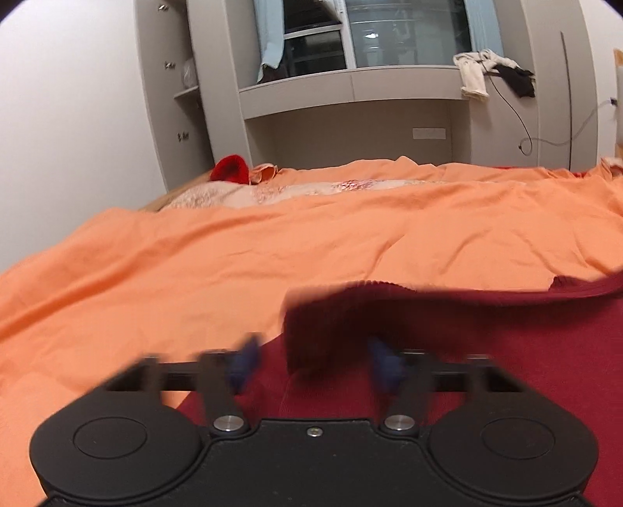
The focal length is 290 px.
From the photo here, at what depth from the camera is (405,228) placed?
39.1 centimetres

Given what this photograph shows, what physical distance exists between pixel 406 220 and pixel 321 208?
0.452 ft

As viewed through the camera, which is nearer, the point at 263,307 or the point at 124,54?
the point at 263,307

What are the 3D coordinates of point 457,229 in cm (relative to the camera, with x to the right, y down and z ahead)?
(18.6, -5.7, 35.9)

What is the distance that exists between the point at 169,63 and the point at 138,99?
1.373 ft

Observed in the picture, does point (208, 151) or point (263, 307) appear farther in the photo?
point (208, 151)

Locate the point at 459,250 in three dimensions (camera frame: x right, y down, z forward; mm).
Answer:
(167, -24, 317)

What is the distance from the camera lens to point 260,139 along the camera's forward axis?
1.774 metres

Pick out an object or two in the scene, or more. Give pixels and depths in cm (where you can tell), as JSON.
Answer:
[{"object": "dark red knit garment", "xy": [506, 351]}, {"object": "orange bedsheet", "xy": [234, 254], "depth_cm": 39.0}, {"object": "patterned pillow", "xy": [273, 191], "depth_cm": 81.2}]

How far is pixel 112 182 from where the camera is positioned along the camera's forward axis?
126.2 centimetres

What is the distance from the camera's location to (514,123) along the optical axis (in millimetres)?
1205

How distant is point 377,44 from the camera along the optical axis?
1.769 metres

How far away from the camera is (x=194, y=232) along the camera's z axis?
445mm

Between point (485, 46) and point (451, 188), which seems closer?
point (451, 188)

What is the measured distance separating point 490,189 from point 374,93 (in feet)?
3.944

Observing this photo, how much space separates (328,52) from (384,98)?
0.944 metres

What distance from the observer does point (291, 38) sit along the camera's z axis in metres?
1.742

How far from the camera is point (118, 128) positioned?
1222 millimetres
